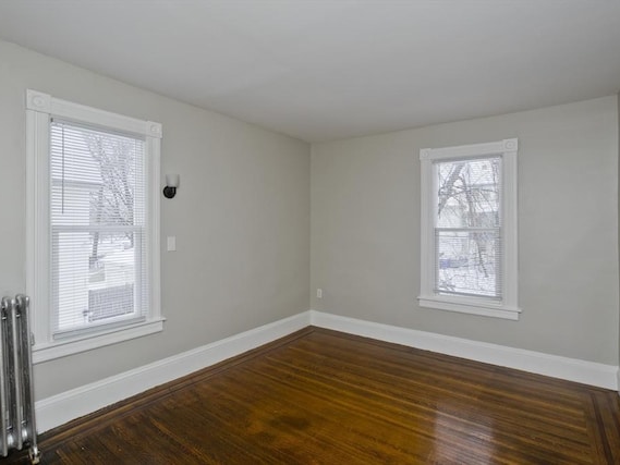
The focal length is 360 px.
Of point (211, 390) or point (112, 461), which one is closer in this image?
point (112, 461)

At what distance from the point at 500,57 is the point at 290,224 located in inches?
117

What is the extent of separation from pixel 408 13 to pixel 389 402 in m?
2.77

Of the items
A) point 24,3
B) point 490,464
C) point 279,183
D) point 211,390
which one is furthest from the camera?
point 279,183

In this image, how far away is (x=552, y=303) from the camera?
11.6 ft

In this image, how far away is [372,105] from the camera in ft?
11.5

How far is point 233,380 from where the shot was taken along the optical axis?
3302 mm

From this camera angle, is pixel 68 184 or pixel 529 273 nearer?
pixel 68 184

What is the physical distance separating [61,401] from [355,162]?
3897 mm

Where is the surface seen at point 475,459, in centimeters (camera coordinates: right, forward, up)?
(102, 225, -140)

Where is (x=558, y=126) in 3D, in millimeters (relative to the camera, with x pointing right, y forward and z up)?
(2369, 3498, 1009)

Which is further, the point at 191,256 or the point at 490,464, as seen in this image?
the point at 191,256

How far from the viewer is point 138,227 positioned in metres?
3.03

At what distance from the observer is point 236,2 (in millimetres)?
1887

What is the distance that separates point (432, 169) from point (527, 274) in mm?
1480

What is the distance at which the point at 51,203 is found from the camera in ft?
8.12

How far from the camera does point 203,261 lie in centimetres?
360

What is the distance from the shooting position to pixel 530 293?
12.0 ft

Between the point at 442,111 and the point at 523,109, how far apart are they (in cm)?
76

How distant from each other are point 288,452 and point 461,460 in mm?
1071

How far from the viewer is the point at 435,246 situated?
4.19 m

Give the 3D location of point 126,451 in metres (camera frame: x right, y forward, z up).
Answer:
(-1.17, 2.24, -1.39)

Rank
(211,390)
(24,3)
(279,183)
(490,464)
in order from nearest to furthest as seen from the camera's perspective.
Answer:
1. (24,3)
2. (490,464)
3. (211,390)
4. (279,183)
